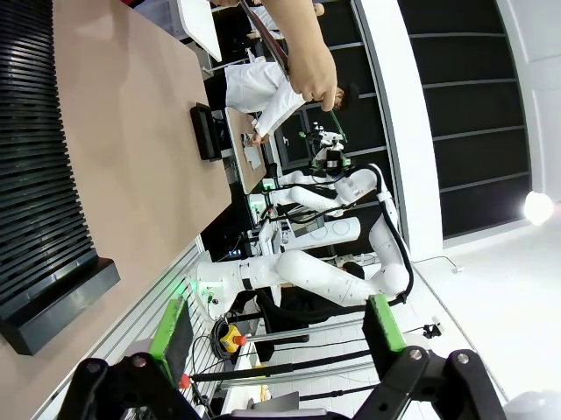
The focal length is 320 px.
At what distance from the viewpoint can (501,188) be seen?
15.221ft

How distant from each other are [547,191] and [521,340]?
10.821 feet

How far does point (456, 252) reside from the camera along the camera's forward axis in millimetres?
4686

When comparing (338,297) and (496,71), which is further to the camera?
(496,71)

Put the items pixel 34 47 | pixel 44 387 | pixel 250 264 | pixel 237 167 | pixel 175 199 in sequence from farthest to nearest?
pixel 237 167 > pixel 250 264 > pixel 175 199 > pixel 34 47 > pixel 44 387

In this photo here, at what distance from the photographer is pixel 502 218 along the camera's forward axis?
188.73 inches

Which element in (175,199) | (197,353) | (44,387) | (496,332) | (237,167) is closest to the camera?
(44,387)

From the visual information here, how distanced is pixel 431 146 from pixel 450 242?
1708 millimetres

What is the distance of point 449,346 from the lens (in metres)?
2.777

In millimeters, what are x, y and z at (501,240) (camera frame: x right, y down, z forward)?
(3794, 437, 4512)

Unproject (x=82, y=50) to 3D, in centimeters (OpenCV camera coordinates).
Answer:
(-32.2, -26.9, 39.8)

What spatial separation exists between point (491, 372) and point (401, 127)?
3534 mm

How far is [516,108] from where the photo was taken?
164.85 inches

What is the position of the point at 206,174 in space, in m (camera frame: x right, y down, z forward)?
(-0.228, -0.124, 0.958)

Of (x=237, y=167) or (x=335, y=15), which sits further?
(x=335, y=15)

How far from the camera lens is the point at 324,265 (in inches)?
39.29

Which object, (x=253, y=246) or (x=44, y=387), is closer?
(x=44, y=387)

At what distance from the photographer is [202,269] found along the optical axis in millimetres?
1057

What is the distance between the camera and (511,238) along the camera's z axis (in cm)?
442.6

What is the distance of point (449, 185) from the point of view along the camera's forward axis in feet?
15.495

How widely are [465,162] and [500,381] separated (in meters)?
3.627

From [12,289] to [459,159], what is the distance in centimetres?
548.4

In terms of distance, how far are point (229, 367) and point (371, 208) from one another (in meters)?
4.271
